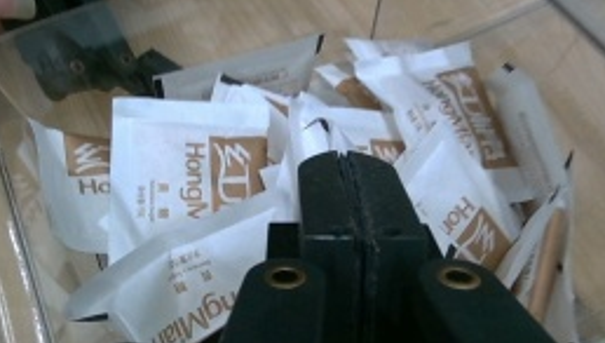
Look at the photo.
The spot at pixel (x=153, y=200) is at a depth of 15.0 cm.
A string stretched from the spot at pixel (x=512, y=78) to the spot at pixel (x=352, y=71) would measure 5.7 cm.
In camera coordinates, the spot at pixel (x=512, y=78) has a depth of 17.1 cm.
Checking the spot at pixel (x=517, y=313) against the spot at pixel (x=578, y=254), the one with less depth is the spot at pixel (x=517, y=313).
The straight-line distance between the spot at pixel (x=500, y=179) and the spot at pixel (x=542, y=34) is 14.7 cm.
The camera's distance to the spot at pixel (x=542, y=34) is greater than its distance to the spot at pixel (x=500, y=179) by 10.6 cm.
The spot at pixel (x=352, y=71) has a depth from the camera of 19.5 cm.
